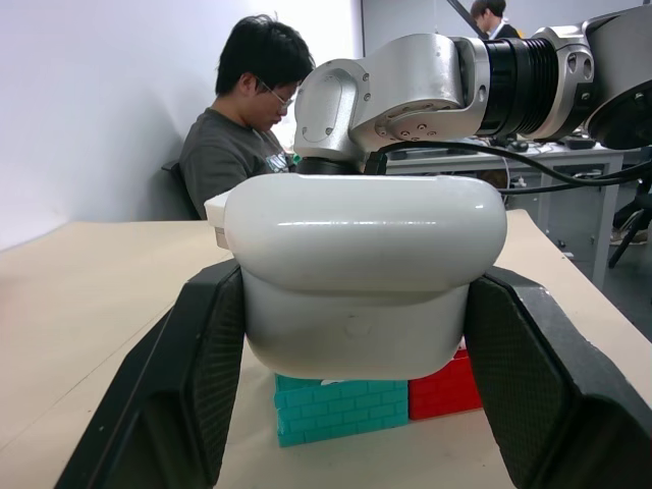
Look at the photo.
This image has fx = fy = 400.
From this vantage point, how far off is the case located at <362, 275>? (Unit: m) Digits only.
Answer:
0.077
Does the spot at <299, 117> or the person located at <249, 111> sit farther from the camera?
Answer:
person located at <249, 111>
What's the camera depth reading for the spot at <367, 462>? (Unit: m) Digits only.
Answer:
0.229
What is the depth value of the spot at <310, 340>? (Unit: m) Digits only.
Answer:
0.087
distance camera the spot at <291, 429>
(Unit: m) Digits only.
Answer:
0.237
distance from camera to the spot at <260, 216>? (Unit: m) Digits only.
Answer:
0.078
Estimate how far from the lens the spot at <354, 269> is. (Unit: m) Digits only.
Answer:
0.077
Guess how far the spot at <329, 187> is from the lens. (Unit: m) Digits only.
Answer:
0.081
